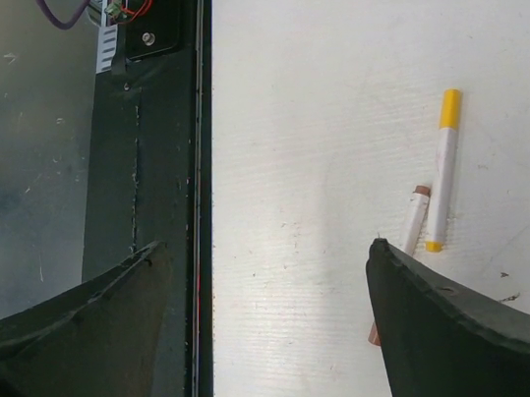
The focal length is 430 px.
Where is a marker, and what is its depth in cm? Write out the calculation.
Location: (449, 120)
Endpoints: (434, 252), (453, 90)
Size in pixels = √((453 − 434)² + (252 − 90)²) = 163 px
Physical size ≈ 12.2 cm
Depth = focal length × physical size ÷ size in pixels = 430 × 12.2 ÷ 163 = 32.2 cm
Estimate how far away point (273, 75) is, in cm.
38.9
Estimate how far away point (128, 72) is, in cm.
46.0
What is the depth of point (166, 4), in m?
0.445
